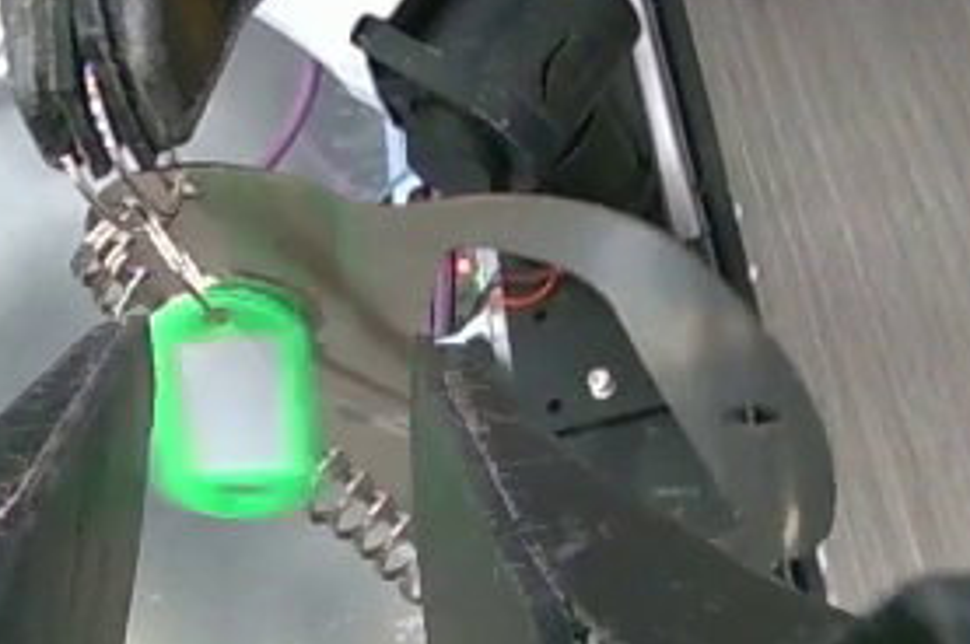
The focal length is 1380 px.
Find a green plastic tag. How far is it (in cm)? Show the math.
Pixel: (225, 400)
Edge pixels: (231, 278), (238, 519)
Span in pixels = √((238 − 231)² + (519 − 278)²) = 241 px
Real span ≈ 2.8 cm
Distance from the camera = focal length × real span / span in pixels = 1380 × 2.8 / 241 = 16.0 cm
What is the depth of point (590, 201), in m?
0.500
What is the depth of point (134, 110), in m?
0.152
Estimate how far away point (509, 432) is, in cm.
11.2
